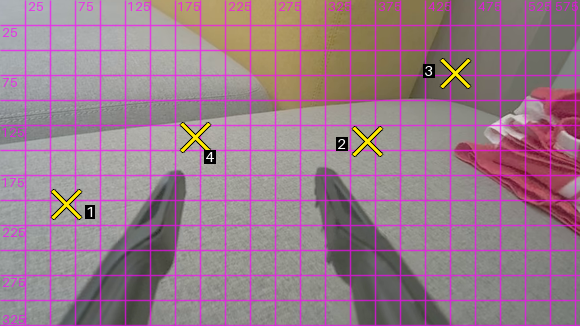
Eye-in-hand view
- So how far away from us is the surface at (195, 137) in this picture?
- about 31.3 centimetres
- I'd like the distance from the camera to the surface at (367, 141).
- about 35.9 centimetres
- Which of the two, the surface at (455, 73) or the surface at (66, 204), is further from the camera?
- the surface at (455, 73)
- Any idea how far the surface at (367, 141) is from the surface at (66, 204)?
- about 28.2 centimetres
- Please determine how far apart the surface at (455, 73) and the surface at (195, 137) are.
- about 60.0 centimetres
